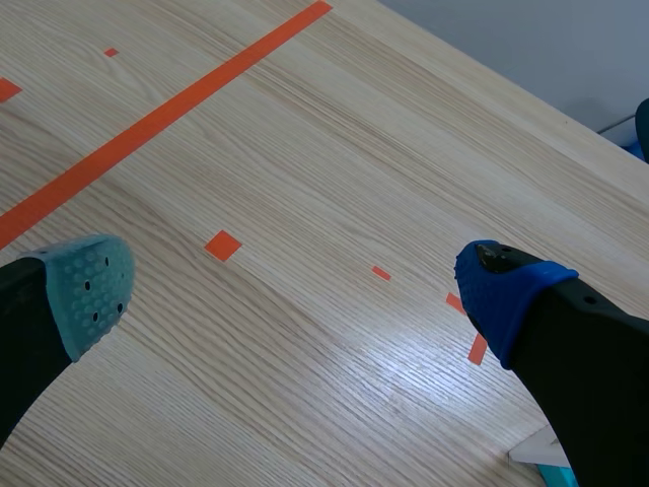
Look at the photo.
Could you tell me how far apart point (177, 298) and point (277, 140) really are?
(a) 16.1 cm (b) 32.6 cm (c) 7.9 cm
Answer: (a) 16.1 cm
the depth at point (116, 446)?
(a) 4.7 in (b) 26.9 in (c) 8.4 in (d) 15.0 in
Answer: (c) 8.4 in
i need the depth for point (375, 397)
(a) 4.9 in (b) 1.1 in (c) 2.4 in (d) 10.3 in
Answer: (d) 10.3 in
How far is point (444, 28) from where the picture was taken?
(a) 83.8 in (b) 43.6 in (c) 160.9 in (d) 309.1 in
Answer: (b) 43.6 in
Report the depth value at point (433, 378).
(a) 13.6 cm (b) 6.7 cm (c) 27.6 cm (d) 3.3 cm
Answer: (c) 27.6 cm
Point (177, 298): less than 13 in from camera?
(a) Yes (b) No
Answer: (a) Yes
